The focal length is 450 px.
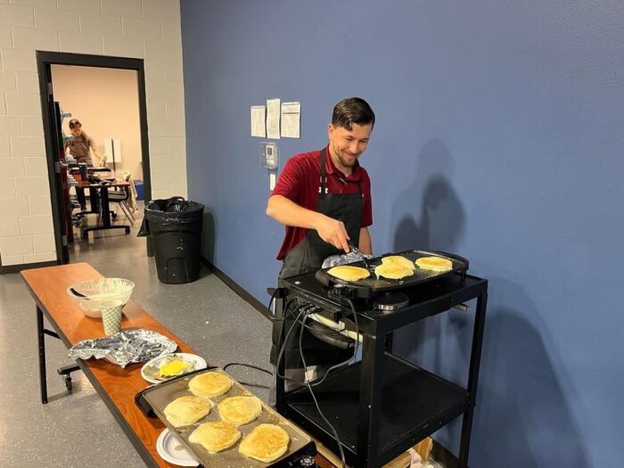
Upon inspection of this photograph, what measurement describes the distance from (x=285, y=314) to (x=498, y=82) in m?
1.16

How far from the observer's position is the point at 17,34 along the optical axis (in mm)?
4094

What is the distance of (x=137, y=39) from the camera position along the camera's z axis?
464 centimetres

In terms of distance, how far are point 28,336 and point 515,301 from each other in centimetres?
318

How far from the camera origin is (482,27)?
1703 mm

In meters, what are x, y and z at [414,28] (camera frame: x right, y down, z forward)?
(0.45, -0.91, 1.99)

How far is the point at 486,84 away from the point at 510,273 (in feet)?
2.38

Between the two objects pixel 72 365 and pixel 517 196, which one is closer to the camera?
pixel 517 196

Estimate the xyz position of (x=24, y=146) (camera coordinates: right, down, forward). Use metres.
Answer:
(-2.77, -0.84, 4.33)

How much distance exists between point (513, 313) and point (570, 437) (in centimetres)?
45

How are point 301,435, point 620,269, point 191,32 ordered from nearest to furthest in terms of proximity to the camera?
1. point 301,435
2. point 620,269
3. point 191,32

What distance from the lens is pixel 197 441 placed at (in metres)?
1.06

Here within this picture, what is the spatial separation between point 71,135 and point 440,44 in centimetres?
567

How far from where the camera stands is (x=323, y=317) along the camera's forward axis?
131cm

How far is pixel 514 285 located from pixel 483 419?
61cm

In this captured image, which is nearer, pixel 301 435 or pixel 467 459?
pixel 301 435

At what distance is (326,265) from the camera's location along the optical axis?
1678mm

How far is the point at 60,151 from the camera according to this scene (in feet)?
15.1

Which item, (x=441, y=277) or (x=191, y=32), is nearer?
(x=441, y=277)

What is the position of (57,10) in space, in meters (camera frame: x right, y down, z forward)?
(-2.39, -2.10, 4.21)

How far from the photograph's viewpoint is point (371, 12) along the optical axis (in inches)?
87.5

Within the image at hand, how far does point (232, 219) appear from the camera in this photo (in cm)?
409

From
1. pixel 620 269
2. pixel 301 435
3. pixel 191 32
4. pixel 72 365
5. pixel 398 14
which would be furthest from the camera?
pixel 191 32
